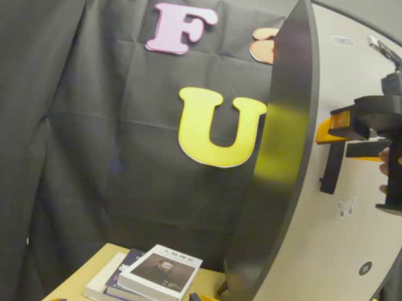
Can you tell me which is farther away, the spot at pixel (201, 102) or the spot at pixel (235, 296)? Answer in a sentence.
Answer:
The spot at pixel (201, 102) sits farther back.
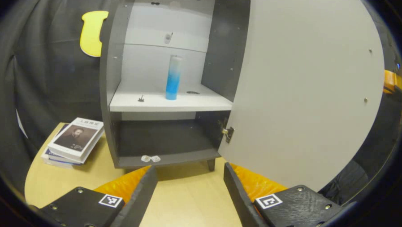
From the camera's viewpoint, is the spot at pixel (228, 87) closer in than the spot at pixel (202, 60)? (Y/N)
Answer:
Y.
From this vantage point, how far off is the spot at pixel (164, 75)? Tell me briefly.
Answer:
Roughly 23.4 inches.
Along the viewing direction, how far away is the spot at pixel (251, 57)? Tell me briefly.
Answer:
About 14.2 inches.
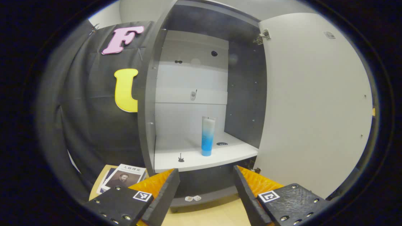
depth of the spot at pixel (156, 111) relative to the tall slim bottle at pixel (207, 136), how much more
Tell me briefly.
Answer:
Approximately 6.6 inches.
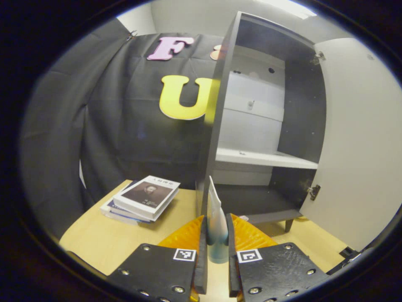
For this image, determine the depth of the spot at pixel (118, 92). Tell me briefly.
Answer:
Roughly 25.6 inches from the viewpoint.
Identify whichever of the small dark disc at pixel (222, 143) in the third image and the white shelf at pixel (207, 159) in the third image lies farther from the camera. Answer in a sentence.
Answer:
I'd go with the small dark disc.
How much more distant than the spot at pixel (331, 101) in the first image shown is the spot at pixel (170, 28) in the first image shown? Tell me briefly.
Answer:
Close to 22.4 inches.
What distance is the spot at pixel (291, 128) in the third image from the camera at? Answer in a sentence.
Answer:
It's roughly 9.8 inches from the lens.
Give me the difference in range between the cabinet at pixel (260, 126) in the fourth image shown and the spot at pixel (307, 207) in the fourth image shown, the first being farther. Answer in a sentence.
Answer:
That's about 10.4 inches.
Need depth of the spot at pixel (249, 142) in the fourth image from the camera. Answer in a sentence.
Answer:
It's roughly 23.3 inches from the lens.
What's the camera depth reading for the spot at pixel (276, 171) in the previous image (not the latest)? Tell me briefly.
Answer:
Somewhere near 10.8 inches.
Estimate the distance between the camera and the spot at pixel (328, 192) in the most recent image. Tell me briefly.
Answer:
Somewhere near 9.7 inches.
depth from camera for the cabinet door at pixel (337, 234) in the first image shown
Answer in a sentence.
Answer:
That's 18.1 inches.
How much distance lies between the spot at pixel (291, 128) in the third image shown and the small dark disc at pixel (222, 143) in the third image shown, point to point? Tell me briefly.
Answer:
Around 11.2 inches.
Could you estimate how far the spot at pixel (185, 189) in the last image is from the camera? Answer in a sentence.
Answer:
The spot at pixel (185, 189) in the last image sits about 30.2 inches away.
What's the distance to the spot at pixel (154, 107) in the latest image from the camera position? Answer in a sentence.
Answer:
It's roughly 27.9 inches from the lens.
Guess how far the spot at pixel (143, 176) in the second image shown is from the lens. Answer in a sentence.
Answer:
The camera is 4.6 inches from the spot at pixel (143, 176) in the second image shown.
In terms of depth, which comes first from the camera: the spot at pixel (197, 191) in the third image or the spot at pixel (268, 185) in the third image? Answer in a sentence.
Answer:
The spot at pixel (268, 185) in the third image is closest.
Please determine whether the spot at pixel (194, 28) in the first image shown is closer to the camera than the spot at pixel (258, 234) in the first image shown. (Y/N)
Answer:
N.
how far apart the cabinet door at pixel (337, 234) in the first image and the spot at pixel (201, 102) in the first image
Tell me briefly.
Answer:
Straight line: 28.2 inches.
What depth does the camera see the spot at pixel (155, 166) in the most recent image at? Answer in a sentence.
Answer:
It's about 29.7 inches away.
